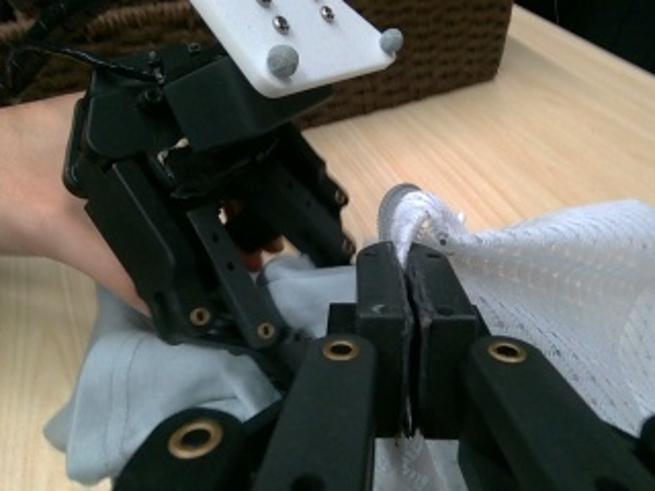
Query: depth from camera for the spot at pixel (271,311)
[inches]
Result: That's 5.4 in.
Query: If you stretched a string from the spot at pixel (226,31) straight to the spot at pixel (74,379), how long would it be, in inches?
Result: roughly 8.7 in
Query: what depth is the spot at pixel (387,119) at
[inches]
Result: That's 14.8 in.
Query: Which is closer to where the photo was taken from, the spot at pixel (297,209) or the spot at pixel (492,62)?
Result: That would be the spot at pixel (297,209).
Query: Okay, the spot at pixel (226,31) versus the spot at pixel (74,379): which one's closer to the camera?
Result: Should be the spot at pixel (226,31).
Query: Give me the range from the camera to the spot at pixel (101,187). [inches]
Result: That's 5.1 in.
